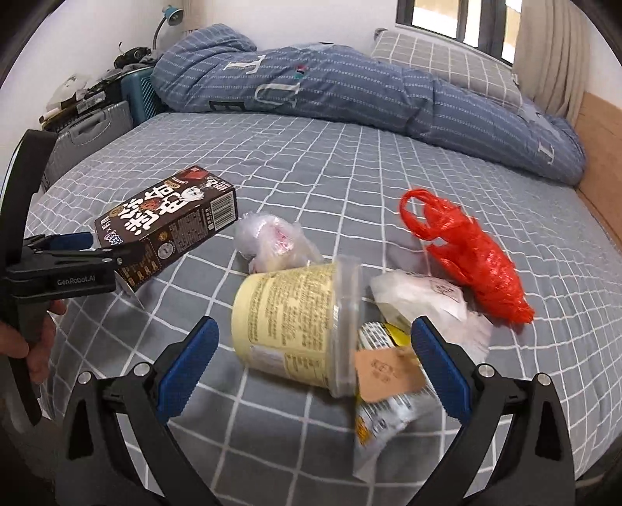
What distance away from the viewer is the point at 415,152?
0.542 m

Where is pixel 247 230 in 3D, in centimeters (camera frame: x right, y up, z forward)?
(-5.6, 1.9, 18.9)

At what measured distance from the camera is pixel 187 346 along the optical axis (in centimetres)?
8.0

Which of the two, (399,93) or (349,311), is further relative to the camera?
(399,93)

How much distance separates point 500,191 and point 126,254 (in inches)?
26.91

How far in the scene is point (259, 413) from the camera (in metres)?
0.129

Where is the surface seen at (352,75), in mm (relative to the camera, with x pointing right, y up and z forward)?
(99, 500, 532)

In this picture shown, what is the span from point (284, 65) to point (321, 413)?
2.668ft

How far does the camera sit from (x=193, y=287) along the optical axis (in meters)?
0.196

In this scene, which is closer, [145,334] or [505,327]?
[145,334]

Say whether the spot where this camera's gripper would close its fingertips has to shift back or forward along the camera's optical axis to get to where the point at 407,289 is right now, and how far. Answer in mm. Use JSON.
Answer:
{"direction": "forward", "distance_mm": 26}

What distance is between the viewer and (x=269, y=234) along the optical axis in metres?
0.181

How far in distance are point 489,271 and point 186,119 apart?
93.4 cm

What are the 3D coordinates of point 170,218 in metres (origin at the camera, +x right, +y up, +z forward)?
(-0.131, 0.031, 0.186)

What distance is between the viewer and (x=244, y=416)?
0.413 ft

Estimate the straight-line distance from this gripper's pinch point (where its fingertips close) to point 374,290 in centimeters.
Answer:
6.6

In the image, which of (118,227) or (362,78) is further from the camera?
(362,78)

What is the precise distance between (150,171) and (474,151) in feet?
2.840

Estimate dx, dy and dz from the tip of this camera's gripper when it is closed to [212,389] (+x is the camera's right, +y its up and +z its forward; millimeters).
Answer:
(-74, -58, 8)

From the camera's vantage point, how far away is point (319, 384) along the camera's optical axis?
11.6 cm

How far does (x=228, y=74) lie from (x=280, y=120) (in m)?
0.294

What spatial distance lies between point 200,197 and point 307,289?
0.162m

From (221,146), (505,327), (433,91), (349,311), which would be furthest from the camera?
(433,91)

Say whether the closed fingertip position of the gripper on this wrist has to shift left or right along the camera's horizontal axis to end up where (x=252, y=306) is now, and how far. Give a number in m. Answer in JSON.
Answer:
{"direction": "left", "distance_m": 0.036}

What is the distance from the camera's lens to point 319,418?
12.8cm

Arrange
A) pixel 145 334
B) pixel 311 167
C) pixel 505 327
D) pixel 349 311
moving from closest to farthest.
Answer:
pixel 349 311
pixel 145 334
pixel 505 327
pixel 311 167

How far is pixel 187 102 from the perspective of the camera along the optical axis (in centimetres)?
69.7
